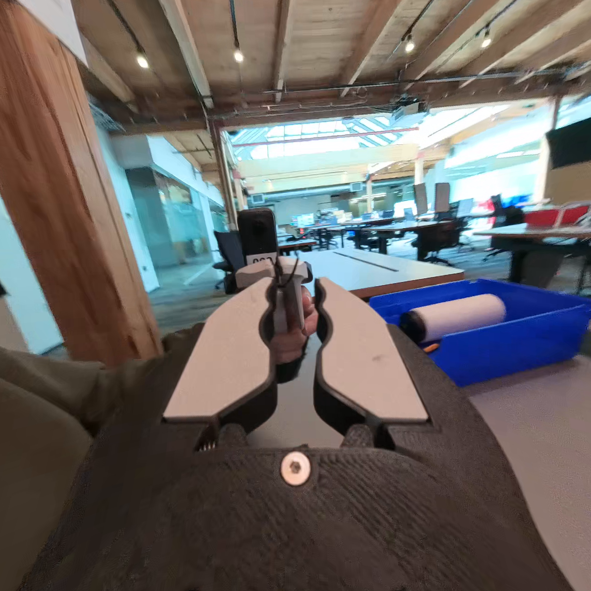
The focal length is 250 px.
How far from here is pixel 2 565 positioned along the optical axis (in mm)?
157

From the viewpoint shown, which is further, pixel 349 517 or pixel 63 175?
pixel 63 175

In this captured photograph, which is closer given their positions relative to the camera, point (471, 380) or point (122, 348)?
point (471, 380)

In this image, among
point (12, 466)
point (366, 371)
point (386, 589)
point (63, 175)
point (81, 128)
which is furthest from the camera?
point (81, 128)

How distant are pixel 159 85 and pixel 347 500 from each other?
5748 millimetres

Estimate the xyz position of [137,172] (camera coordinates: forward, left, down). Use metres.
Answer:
(4.814, 3.069, -2.393)

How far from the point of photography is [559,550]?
0.649 feet

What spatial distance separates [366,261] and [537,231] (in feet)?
4.287

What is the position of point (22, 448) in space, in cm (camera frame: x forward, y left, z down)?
(21.3, 23.5, 13.2)

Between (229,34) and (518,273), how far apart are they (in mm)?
4424

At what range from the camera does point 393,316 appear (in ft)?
1.809

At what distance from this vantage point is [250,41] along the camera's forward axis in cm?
342.4

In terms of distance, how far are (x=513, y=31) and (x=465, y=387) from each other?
6.302m

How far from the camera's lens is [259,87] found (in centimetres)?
447.0

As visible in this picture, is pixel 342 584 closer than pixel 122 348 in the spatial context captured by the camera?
Yes

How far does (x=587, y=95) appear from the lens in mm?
4938

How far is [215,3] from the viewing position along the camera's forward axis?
2810 mm

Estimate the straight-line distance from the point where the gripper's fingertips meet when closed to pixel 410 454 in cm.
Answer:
10.2

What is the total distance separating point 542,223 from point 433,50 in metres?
3.813

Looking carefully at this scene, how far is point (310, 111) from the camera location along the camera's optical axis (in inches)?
187.13

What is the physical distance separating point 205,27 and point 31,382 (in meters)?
4.527

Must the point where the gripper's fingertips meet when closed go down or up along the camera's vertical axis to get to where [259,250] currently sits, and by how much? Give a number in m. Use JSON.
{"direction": "up", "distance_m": 0.048}

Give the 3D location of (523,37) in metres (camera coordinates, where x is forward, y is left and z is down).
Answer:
(3.751, -3.448, -3.909)

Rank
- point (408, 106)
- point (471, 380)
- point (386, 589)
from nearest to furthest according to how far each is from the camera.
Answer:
point (386, 589), point (471, 380), point (408, 106)

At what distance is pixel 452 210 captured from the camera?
367.3 cm

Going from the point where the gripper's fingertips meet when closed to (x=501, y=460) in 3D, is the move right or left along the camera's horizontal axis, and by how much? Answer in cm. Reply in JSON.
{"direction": "right", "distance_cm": 4.6}

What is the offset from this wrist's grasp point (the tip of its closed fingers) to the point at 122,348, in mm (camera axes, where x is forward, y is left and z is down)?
(554, 489, 157)
